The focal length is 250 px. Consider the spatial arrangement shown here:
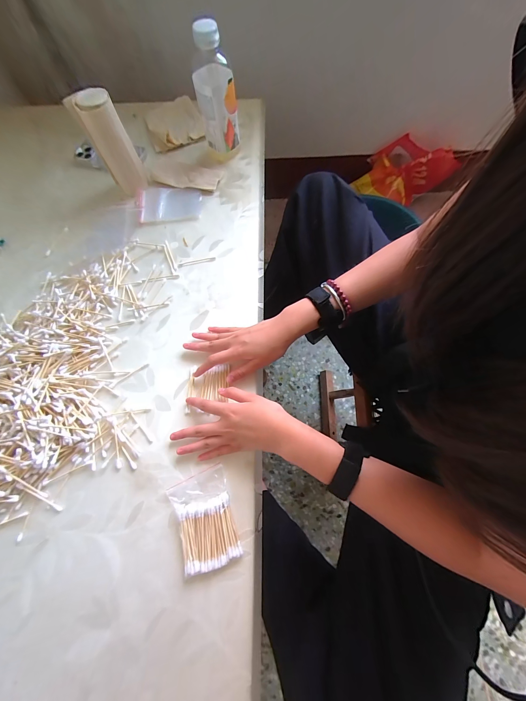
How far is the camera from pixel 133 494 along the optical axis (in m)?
0.342

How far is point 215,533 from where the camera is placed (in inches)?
12.42

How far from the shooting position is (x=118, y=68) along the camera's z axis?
650mm

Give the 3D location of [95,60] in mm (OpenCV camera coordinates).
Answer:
(-412, -715, 627)

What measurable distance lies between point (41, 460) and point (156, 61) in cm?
95.6

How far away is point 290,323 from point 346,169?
820 millimetres

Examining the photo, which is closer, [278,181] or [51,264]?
[51,264]

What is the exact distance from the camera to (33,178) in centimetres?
54.6

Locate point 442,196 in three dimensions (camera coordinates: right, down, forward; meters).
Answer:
(0.638, -0.547, 0.904)

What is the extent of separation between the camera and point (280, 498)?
68.7cm

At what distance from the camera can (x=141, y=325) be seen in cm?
42.3

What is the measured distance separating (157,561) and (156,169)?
2.213 feet

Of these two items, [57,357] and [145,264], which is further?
[145,264]

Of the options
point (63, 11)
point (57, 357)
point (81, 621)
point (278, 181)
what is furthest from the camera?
point (278, 181)

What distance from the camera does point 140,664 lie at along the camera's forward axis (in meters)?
0.281

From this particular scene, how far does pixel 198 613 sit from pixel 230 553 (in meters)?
0.070

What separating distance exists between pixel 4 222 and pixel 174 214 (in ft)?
1.118

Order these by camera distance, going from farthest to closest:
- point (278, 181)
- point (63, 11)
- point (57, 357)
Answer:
point (278, 181) → point (63, 11) → point (57, 357)

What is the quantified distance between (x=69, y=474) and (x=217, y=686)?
0.974ft

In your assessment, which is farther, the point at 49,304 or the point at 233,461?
the point at 49,304

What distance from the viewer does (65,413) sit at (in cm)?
36.3

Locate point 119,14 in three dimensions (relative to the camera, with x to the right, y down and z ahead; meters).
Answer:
(-0.311, -0.729, 0.553)

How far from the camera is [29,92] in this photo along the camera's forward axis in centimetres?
70.8
